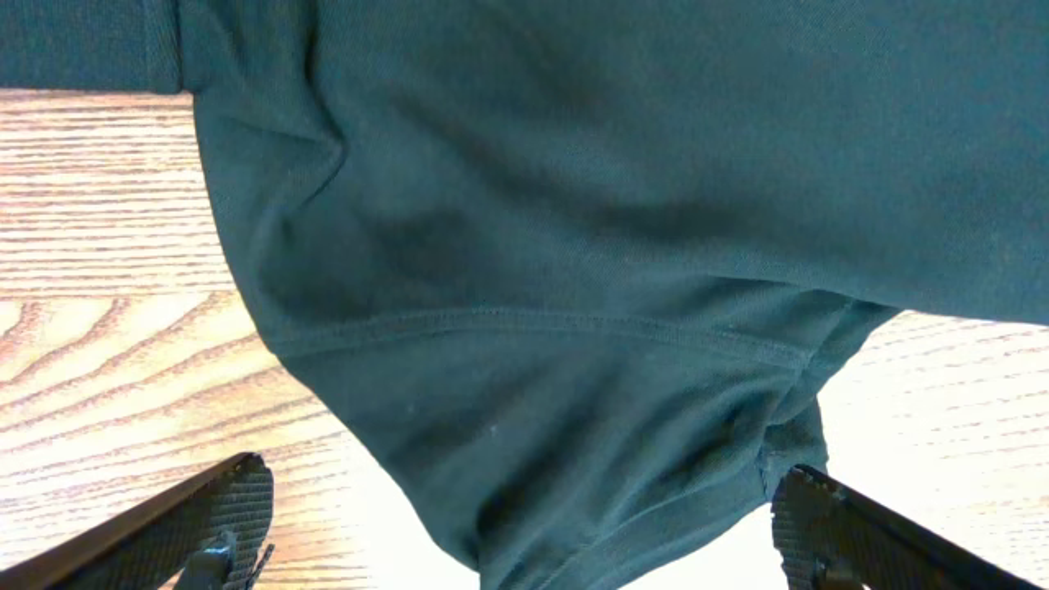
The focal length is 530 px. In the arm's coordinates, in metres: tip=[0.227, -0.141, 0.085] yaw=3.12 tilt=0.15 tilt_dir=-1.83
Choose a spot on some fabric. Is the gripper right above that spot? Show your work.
Fabric: at (587, 210)
Where the gripper would land: (515, 319)
Offset right in the image ≈ 0.022 m
Offset up in the image ≈ 0.036 m
Image right, in the arm's axes = (cos(yaw), sin(yaw)) = (cos(3.12), sin(3.12)) = (-1.000, 0.022)
Image up, in the arm's axes = (-sin(yaw), cos(yaw)) = (-0.022, -1.000)
Move = offset right × image right + offset up × image up = 0.022 × (-1.000, 0.022) + 0.036 × (-0.022, -1.000) = (-0.023, -0.036) m
Goal = tip + move = (0.227, -0.141) + (-0.023, -0.036) = (0.204, -0.177) m
Distance to move = √((-0.023)² + (-0.036)²) = 0.043 m
Lined up (within 0.02 m)? 0.043 ≥ 0.02, so no
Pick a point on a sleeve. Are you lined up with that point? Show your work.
Sleeve: at (86, 43)
Where the gripper would land: (515, 319)
Offset right in the image ≈ -0.107 m
Offset up in the image ≈ 0.080 m
Image right, in the arm's axes = (cos(yaw), sin(yaw)) = (cos(3.12), sin(3.12)) = (-1.000, 0.022)
Image up, in the arm's axes = (-sin(yaw), cos(yaw)) = (-0.022, -1.000)
Move = offset right × image right + offset up × image up = -0.107 × (-1.000, 0.022) + 0.080 × (-0.022, -1.000) = (0.105, -0.082) m
Goal = tip + move = (0.227, -0.141) + (0.105, -0.082) = (0.332, -0.223) m
Distance to move = √(0.105² + (-0.082)²) = 0.133 m
Lined up (within 0.02 m)? 0.133 ≥ 0.02, so no
